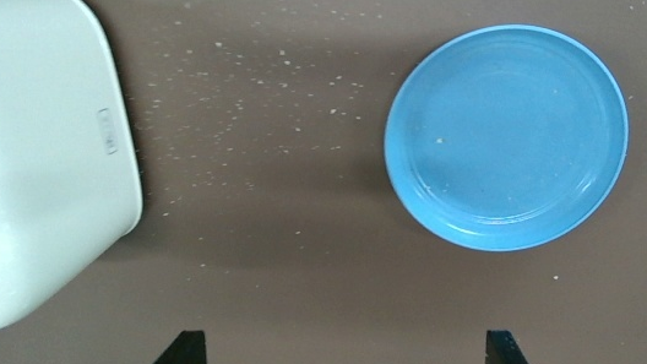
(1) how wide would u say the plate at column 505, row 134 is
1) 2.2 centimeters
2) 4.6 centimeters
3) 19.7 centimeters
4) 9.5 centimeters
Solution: 3) 19.7 centimeters
